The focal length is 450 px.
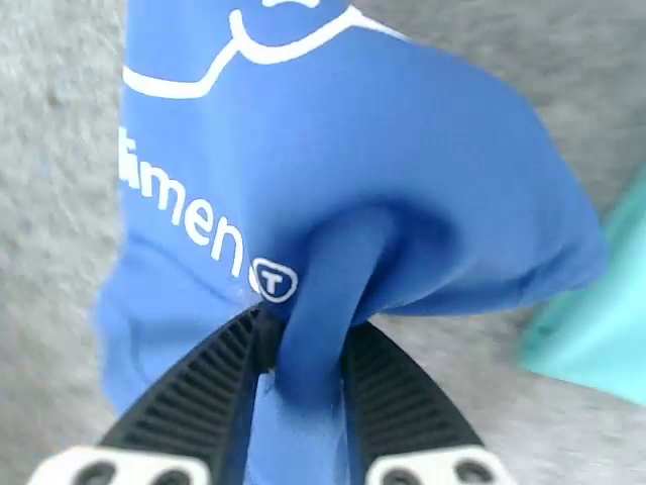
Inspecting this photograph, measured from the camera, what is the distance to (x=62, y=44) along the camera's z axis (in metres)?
0.175

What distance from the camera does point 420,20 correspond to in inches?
6.67

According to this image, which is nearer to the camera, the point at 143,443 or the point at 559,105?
the point at 143,443

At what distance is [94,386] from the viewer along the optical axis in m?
0.239

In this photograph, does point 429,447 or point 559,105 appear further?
point 559,105

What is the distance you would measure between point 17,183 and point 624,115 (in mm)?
254

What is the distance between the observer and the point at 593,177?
0.191 meters

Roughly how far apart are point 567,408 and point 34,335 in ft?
0.905

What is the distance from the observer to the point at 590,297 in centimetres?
19.7

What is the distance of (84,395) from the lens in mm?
241

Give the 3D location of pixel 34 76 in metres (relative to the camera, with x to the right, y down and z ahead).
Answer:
(-0.118, -0.066, 0.179)

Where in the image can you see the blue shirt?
(333, 172)

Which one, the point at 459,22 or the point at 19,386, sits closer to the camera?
the point at 459,22

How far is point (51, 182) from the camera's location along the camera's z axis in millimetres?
197

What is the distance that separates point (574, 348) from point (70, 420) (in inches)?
10.22

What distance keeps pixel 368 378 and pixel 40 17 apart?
0.179 m

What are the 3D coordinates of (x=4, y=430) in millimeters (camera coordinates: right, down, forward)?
(-184, 105, 252)

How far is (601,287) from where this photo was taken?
194 mm
